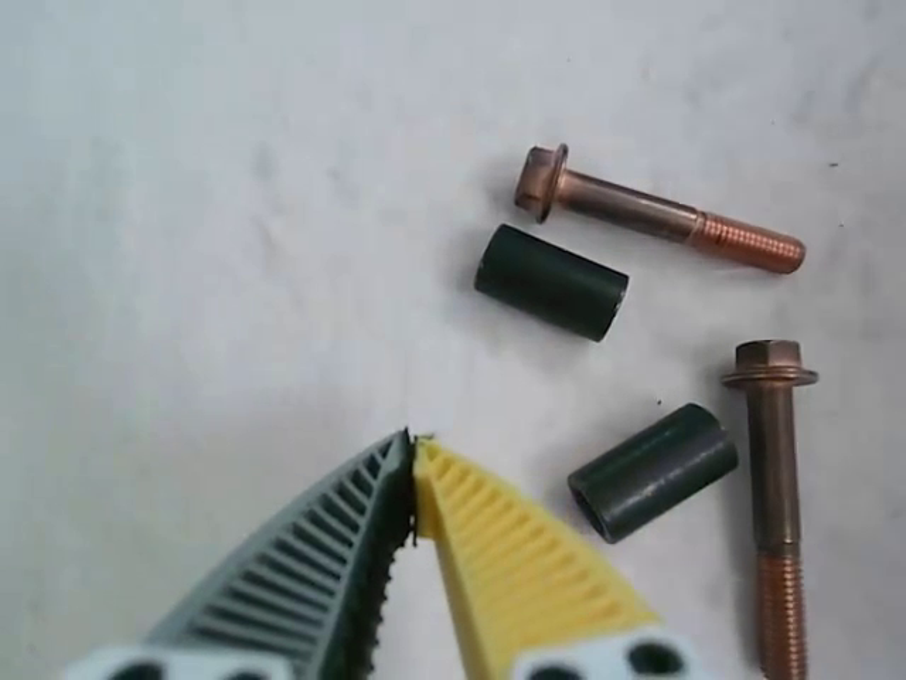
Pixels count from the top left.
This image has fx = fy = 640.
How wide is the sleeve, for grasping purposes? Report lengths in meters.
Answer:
In reality, the sleeve is 0.017 metres wide.
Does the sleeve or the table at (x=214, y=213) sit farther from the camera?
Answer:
Comparing the sleeve with the table, the object at greater depth is the table.
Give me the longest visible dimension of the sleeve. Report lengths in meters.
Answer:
Physically, the sleeve is about 0.035 metres in length.
